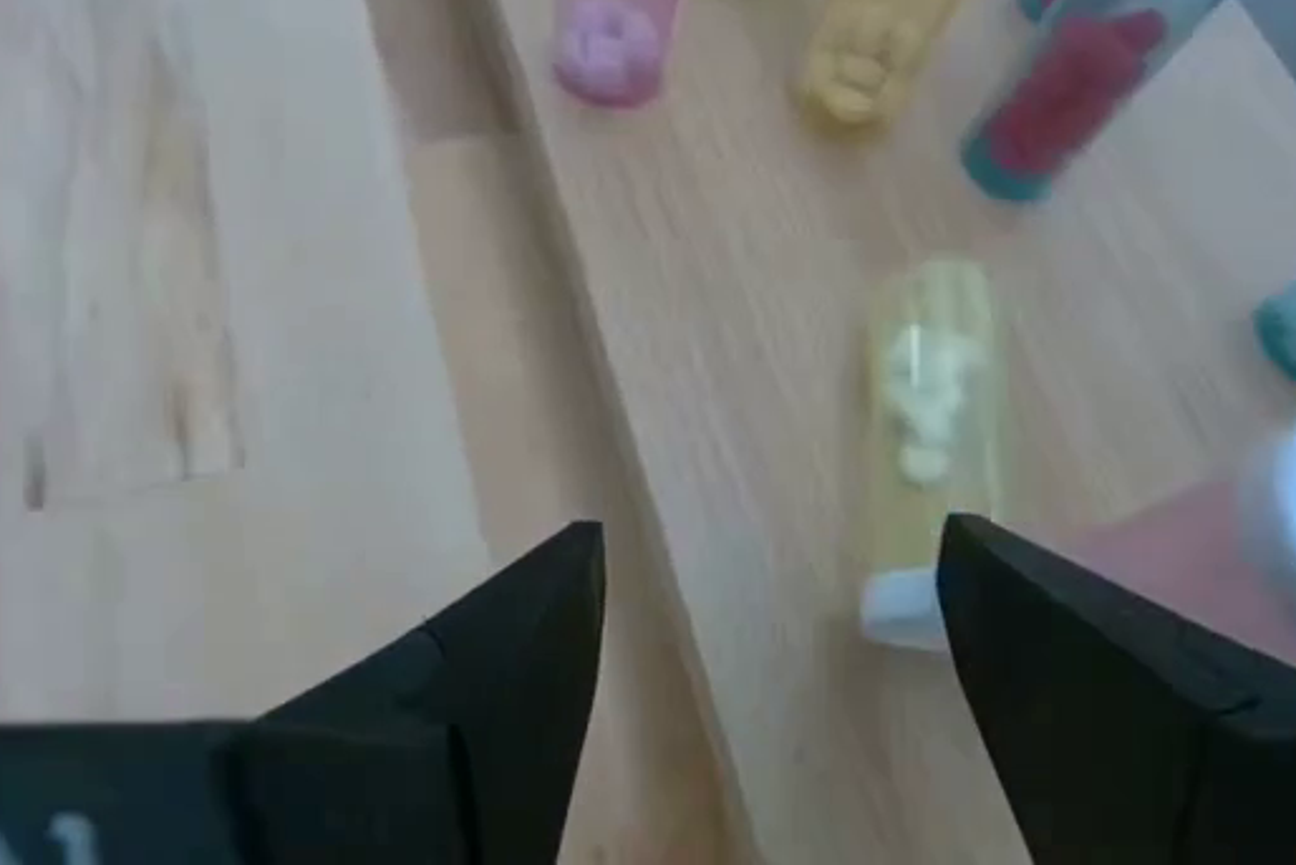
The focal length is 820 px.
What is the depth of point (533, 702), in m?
0.076
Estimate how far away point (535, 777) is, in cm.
7.7
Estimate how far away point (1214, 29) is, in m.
0.212
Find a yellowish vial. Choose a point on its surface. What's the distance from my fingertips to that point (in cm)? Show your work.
Where the fingertips would meet: at (780, 556), depth ≈ 10.9 cm
Yellowish vial: at (926, 437), depth ≈ 15.0 cm
Forward = object depth − fingertip depth = 15.0 − 10.9 = 4.1 cm
Right of the fingertips ≈ 3.1 cm
Down from the fingertips ≈ -1.5 cm
Straight-line distance = √(forward² + right² + down²) = √(4.1² + 3.1² + (-1.5)²) = 5.4 cm
